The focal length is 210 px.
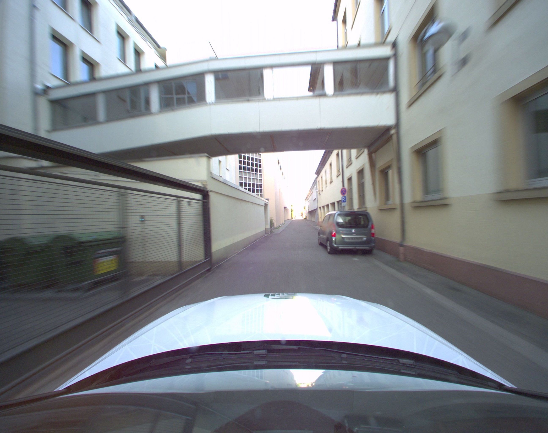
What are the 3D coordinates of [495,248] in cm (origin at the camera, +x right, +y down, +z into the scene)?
(386, 58, 362)

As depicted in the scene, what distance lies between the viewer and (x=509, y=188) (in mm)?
3372

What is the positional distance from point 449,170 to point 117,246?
345 inches

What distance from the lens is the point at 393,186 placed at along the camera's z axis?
7.30 meters

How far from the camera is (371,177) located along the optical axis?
919cm

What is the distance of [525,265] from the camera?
317 cm

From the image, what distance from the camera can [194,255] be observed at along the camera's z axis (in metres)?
6.18

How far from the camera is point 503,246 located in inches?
138

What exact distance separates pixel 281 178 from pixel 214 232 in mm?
33036

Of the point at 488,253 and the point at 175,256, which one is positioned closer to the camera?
the point at 488,253

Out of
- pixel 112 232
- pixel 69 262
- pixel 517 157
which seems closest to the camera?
pixel 517 157

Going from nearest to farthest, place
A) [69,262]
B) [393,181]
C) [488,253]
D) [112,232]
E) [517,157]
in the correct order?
[517,157] < [488,253] < [69,262] < [112,232] < [393,181]

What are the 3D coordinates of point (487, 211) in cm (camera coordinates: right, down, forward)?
(384, -8, 376)

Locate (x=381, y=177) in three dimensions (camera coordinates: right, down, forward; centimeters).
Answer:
(432, -155, 857)

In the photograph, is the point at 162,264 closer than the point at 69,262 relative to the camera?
No

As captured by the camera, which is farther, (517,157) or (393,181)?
(393,181)

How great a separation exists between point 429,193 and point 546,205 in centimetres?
281

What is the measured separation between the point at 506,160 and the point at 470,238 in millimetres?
1575

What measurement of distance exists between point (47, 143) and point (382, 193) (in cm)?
938

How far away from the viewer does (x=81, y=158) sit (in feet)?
8.25

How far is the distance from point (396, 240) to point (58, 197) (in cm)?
1147

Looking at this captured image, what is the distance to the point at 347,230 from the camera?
8.02 m

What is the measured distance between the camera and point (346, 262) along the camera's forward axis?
6.78m
